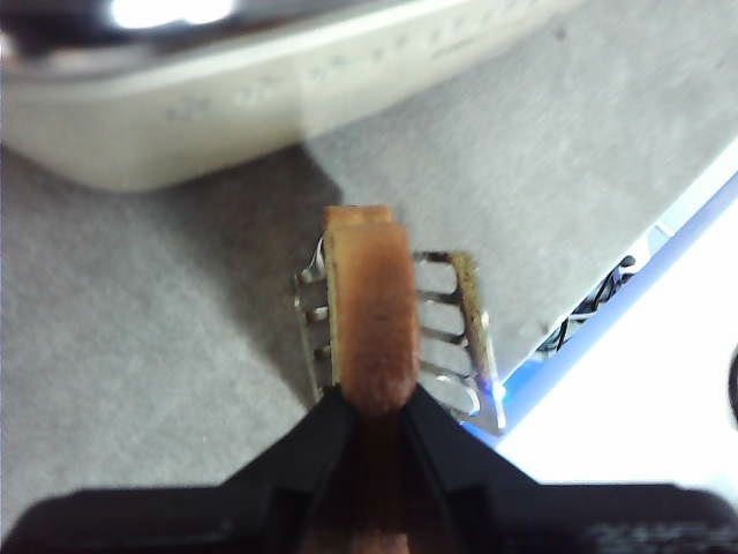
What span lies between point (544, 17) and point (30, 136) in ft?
0.88

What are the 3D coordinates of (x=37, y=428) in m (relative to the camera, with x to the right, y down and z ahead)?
(-0.140, 0.062, 0.216)

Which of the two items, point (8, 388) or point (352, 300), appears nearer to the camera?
point (352, 300)

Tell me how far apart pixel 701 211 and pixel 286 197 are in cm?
27.3

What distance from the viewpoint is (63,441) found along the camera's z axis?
0.22 m

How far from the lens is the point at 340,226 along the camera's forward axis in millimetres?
126

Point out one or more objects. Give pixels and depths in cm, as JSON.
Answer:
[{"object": "blue strip", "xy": [600, 335], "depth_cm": 32.5}, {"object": "rack", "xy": [456, 335], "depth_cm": 23.4}, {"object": "brown crust", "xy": [369, 312], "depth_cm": 10.6}]

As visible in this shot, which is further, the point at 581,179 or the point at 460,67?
the point at 581,179

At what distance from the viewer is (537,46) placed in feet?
0.94

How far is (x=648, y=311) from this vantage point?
33.5 cm

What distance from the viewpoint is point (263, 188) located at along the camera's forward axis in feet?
0.79

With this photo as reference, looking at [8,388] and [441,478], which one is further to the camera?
[8,388]

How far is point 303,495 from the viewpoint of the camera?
7.6cm

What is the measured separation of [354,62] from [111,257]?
0.528ft

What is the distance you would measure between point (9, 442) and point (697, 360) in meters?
0.39

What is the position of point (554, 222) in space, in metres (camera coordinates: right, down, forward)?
(0.101, -0.032, 0.300)

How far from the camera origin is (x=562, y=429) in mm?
318

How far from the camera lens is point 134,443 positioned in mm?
229
